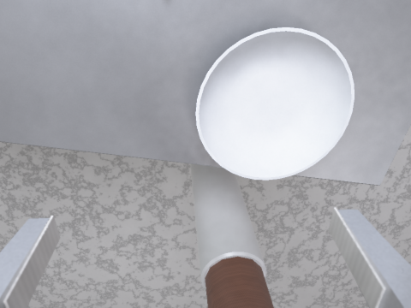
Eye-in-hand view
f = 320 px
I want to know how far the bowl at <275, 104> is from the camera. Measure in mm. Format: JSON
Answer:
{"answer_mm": 341}
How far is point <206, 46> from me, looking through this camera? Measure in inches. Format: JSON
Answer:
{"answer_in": 12.3}
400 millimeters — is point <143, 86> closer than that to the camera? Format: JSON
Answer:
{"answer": true}
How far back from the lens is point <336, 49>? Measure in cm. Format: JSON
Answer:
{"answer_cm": 29.1}
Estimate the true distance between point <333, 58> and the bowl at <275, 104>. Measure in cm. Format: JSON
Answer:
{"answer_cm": 7.0}
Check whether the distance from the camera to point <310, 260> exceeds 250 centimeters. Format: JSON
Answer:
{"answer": false}
